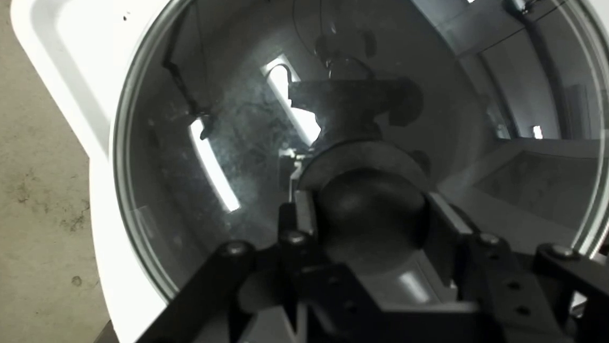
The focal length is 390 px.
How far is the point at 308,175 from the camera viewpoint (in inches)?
6.76

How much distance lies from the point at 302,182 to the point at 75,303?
1.384 meters

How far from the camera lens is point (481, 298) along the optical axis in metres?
0.102

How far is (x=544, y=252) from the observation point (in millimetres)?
121

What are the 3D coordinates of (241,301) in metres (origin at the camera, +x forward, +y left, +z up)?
(0.109, 0.018, -0.036)

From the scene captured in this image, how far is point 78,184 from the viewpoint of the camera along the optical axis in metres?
1.154

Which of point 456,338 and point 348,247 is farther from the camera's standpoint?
point 348,247

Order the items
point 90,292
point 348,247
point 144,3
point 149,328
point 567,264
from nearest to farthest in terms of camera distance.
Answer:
point 149,328
point 567,264
point 348,247
point 144,3
point 90,292

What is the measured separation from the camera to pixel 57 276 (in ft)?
4.037

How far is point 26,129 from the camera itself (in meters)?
1.115

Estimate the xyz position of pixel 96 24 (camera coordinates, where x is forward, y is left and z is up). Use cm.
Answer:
(30.2, 16.3, 11.5)

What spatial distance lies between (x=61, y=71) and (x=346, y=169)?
0.254 metres

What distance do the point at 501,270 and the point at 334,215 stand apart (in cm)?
6.2

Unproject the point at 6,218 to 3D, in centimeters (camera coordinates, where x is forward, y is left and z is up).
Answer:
(118.2, 92.1, -14.5)

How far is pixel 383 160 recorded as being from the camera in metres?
0.166

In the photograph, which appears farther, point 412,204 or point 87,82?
point 87,82

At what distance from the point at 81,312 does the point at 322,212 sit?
1409 millimetres

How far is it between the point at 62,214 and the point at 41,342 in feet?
1.577

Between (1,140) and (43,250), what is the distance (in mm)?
357

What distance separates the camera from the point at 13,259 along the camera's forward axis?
3.986 ft

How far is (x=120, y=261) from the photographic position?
14.47 inches

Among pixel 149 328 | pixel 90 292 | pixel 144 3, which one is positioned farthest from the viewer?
pixel 90 292

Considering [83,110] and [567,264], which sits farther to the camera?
[83,110]
